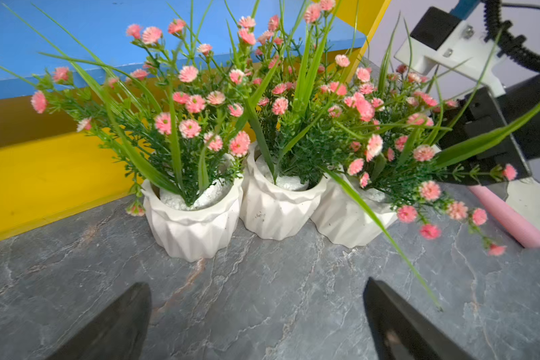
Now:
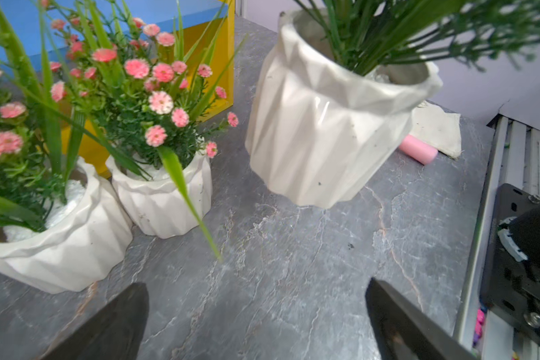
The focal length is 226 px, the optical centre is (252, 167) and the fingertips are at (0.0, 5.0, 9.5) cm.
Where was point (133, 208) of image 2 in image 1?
[256, 206]
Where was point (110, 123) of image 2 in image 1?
[297, 138]
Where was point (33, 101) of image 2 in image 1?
[245, 104]
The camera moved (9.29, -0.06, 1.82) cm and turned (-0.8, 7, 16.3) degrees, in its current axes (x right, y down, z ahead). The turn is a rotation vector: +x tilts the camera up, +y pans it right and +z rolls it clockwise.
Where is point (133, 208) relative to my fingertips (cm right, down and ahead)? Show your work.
In image 1: (256, 206)
Lens distortion: small
Corrected for the turn = (256, 206) rotated by (0.8, -7, -16.3) degrees = (239, 204)
Disparity in x = 239 - 133 = 106 px
Pixels from centre = 239 - 252 = -13 px
Depth = (focal length × move right - pixels from centre × move ahead) / disparity = (226 × 9.29 - (-13) × 1.82) / 106 = (2099.54 - (-23.66)) / 106 = 2123.2 / 106 = 20.0 cm
Right of the camera ≈ -10.5 cm
Down from the camera ≈ 3.4 cm
Offset = (right, down, depth) - fingertips = (-10.5, 3.4, 20.0) - (0.0, 5.0, 9.5) = (-10.5, -1.6, 10.5) cm
If I closed now, would that point be between the fingertips? no
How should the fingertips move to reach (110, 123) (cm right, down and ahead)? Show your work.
In image 1: (297, 138)
Lens distortion: small
Corrected for the turn = (297, 138) rotated by (0.8, -7, -16.3) degrees = (259, 128)
Disparity in x = 259 - 110 = 149 px
Pixels from centre = 259 - 252 = 7 px
Depth = (focal length × move right - pixels from centre × move ahead) / disparity = (226 × 9.29 - 7 × 1.82) / 149 = (2099.54 - 12.74) / 149 = 2086.8 / 149 = 14.0 cm
Right of the camera = (x - centre x) × depth / focal length = (110 - 252) × 14.0 / 226 = -8.8 cm
Down from the camera = (y - centre y) × depth / focal length = (123 - 167) × 14.0 / 226 = -2.7 cm
Offset = (right, down, depth) - fingertips = (-8.8, -2.7, 14.0) - (0.0, 5.0, 9.5) = (-8.8, -7.7, 4.5) cm
If I closed now, would that point be between the fingertips? no
